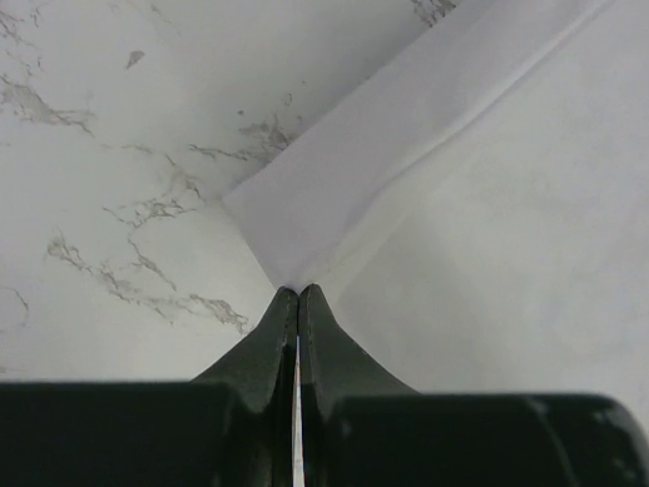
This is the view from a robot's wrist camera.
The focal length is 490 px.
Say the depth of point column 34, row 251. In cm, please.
26.8
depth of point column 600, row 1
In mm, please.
220
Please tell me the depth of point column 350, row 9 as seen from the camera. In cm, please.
24.9
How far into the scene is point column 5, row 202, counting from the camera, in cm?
26.3
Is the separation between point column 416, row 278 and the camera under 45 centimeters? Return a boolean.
True
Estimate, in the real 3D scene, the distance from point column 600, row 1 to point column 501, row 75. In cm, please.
5.5
